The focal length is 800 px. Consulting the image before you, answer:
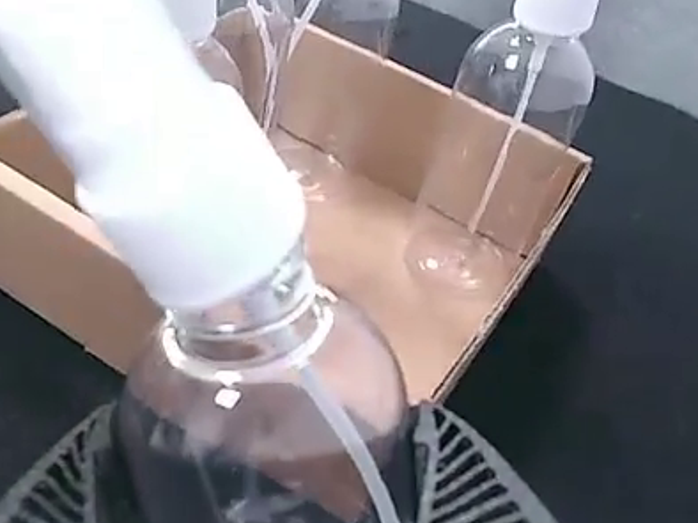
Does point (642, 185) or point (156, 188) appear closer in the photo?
point (156, 188)

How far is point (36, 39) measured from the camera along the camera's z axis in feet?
0.27

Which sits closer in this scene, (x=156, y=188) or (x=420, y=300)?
(x=156, y=188)

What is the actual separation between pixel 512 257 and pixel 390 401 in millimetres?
185

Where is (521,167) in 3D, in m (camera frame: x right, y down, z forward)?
(0.055, -0.030, 0.262)

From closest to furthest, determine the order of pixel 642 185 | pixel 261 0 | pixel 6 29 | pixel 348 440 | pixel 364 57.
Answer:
pixel 6 29 < pixel 348 440 < pixel 261 0 < pixel 364 57 < pixel 642 185

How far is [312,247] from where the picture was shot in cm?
29.8

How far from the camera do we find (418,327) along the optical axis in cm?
27.9

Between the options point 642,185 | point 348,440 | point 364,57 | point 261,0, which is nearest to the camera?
point 348,440

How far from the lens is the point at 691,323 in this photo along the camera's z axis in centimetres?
30.4

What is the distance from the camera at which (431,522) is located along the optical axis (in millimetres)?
101

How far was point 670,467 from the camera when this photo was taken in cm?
25.7

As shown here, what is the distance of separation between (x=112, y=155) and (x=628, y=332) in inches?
9.83

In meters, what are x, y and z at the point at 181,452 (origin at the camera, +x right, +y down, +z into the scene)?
(-0.023, 0.026, 0.107)

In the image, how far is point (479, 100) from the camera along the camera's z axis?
0.26 meters

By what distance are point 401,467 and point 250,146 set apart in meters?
0.05

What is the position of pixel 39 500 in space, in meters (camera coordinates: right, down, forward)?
(-0.041, 0.032, 0.103)

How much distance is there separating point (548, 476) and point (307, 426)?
0.16 metres

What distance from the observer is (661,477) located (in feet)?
0.83

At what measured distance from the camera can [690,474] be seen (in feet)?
0.84

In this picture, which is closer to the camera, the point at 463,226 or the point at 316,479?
the point at 316,479

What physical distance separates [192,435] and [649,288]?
0.25 m

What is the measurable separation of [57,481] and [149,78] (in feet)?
0.19
